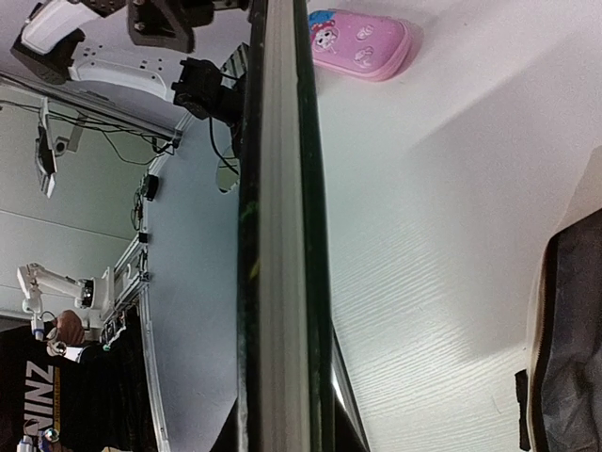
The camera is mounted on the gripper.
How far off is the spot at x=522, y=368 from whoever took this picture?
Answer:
21.4 centimetres
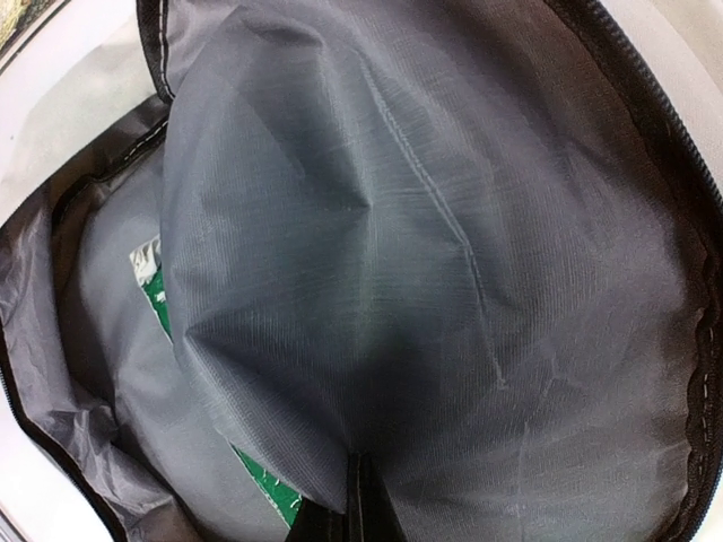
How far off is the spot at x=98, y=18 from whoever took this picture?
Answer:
20.0 centimetres
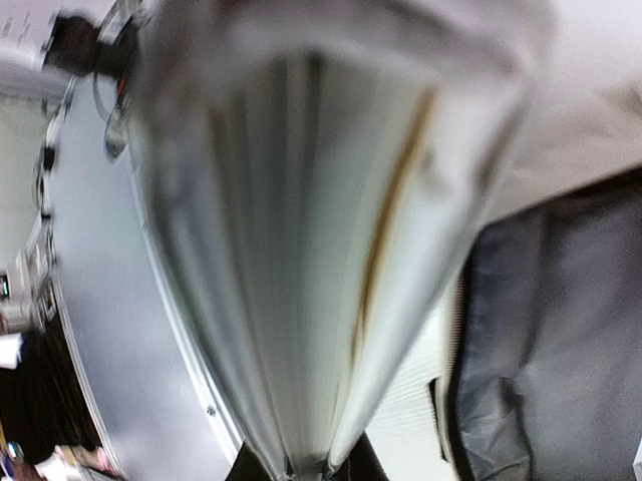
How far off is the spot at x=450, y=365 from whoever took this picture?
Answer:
18.6 centimetres
